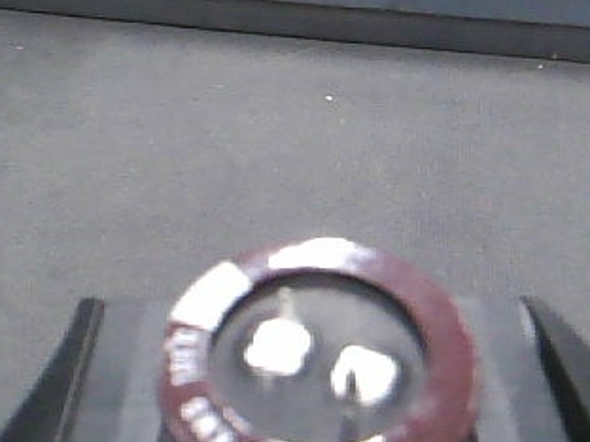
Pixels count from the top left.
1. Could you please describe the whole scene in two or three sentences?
The view looks over a mostly empty grey surface with a few tiny pale specks and a dark edge running along the far side. In the foreground, a round item with a dark reddish-brown rim, pale markings and two bright patches on top sits between the dark fingers of a gripper. The image is somewhat blurry and grainy.
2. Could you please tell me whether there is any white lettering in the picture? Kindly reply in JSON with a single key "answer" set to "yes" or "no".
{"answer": "yes"}
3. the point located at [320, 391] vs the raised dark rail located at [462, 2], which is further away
the raised dark rail
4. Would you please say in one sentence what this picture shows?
A round object with a dark reddish-brown rim and two shiny, light patches on its dark top is seen up close between two dark gripper fingers, above a plain grey surface.
